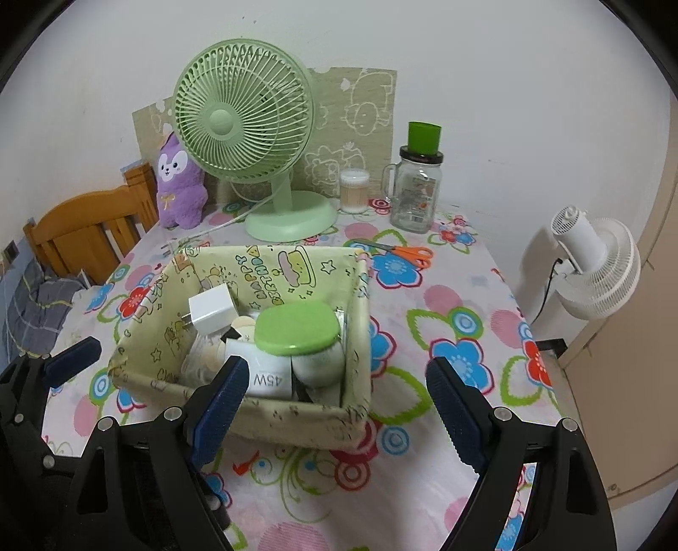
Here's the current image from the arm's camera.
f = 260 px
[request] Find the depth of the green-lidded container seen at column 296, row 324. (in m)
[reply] 0.222 m
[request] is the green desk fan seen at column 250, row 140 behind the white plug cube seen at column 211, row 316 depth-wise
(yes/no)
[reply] yes
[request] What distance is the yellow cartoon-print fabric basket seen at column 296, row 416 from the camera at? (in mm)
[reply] 128 mm
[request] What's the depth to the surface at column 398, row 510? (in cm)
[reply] 15.2 cm
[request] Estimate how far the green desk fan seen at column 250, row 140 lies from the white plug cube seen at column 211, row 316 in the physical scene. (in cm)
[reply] 21.1 cm
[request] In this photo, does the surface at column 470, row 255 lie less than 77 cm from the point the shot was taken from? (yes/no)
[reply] yes
